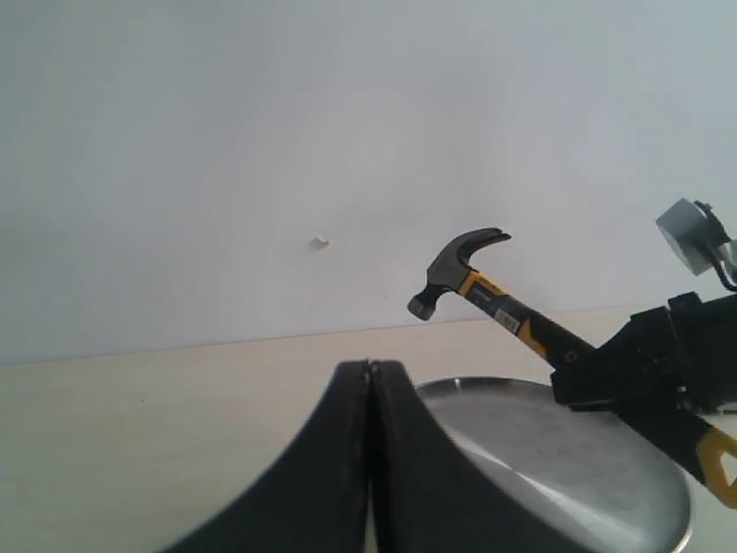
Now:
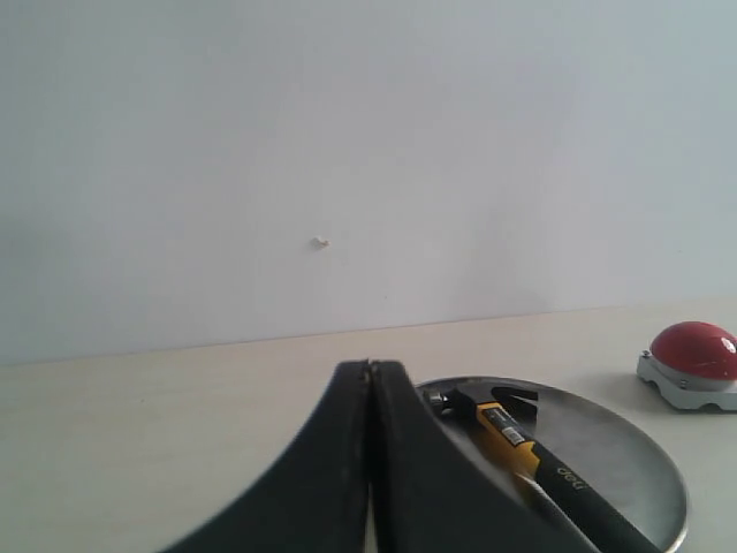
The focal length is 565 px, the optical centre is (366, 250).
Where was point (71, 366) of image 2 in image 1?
[72, 364]
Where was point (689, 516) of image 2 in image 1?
[692, 520]
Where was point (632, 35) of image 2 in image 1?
[638, 34]
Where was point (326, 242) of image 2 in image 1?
[327, 242]
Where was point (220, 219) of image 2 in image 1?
[222, 217]
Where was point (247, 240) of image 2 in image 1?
[248, 238]
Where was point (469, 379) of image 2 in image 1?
[467, 380]
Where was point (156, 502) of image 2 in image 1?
[153, 501]
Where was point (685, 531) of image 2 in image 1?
[689, 533]
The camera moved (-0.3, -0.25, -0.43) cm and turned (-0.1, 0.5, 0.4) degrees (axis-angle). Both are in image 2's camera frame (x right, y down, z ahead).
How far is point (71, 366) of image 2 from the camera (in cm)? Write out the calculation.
Same point in image 1: (72, 364)
Lens distortion: small
Corrected for the turn = (72, 364) rotated by (0.1, -0.5, -0.4) degrees = (67, 366)
Parallax in x = 67 - 71 = -4 px, too small to triangulate
Depth ≈ 63.9 cm
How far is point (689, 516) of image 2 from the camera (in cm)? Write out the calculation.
Same point in image 1: (692, 520)
Lens distortion: small
Corrected for the turn = (692, 520) rotated by (0.1, -0.5, -0.4) degrees = (687, 515)
Parallax in x = 687 - 689 = -2 px, too small to triangulate
Depth ≈ 40.9 cm
